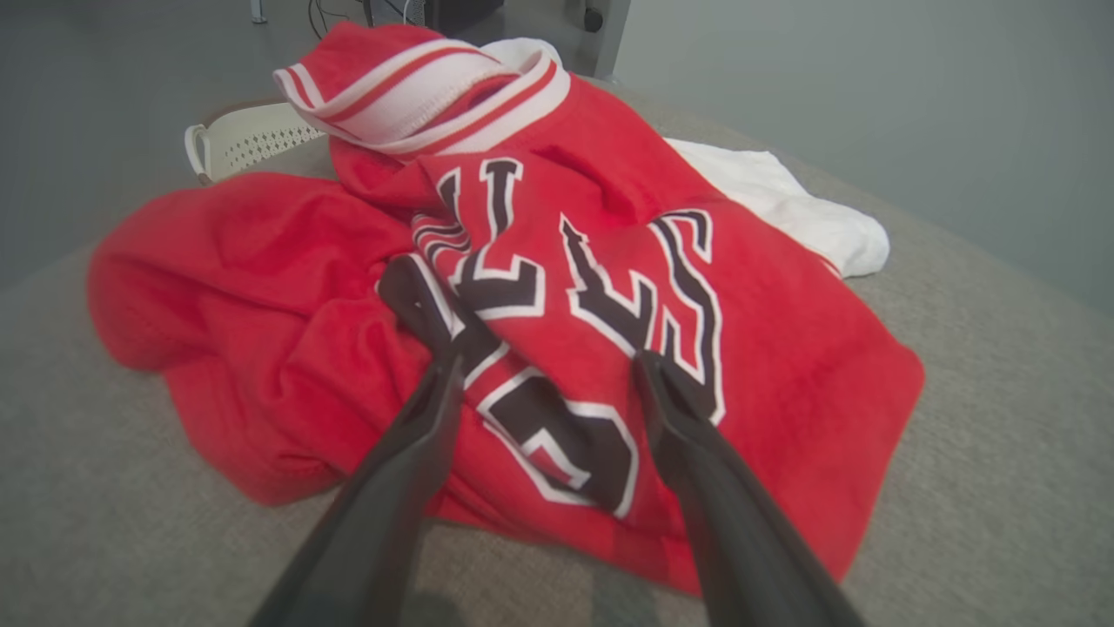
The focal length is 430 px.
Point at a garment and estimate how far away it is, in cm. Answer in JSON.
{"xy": [766, 367], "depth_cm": 11.6}
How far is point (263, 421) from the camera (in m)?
0.105
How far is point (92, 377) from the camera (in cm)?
12.5
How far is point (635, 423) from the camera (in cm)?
9.3
